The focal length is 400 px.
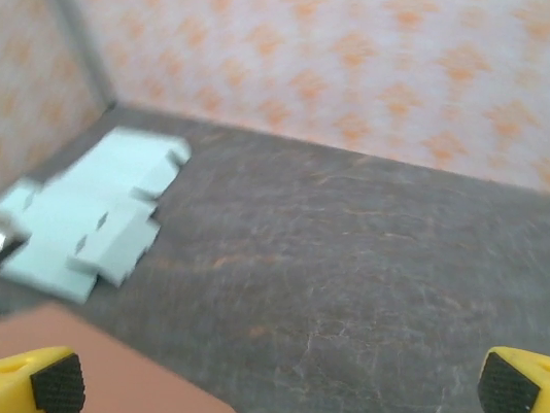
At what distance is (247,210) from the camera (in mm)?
584

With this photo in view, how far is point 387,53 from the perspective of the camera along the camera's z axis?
0.531 m

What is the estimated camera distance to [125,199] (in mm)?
596

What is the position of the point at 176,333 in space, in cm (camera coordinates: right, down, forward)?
(-11.2, 14.4, 45.5)

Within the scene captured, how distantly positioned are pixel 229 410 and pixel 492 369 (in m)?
0.352

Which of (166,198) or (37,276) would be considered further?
(166,198)

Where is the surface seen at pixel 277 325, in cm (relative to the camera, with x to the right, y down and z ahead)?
(0.3, 13.3, 44.6)

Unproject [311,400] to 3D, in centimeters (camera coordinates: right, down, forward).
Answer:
(3.5, 18.8, 38.4)

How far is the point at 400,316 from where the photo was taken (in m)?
0.436

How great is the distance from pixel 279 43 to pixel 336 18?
0.101 m

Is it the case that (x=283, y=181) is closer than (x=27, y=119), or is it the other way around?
(x=283, y=181)

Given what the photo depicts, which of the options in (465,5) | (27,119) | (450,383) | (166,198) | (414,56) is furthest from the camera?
(27,119)

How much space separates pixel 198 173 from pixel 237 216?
0.130 meters

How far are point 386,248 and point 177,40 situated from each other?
50.4 cm

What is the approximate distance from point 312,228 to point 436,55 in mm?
269

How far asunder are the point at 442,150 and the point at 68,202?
55.7 cm

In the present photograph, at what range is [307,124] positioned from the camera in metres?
0.677

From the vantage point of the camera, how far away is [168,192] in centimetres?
63.8

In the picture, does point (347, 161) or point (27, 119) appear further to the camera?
point (27, 119)

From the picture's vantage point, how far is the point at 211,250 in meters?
0.538

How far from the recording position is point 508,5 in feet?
1.410

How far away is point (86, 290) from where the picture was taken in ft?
1.667

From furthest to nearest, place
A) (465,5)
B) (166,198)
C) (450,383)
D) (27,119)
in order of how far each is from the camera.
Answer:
1. (27,119)
2. (166,198)
3. (465,5)
4. (450,383)
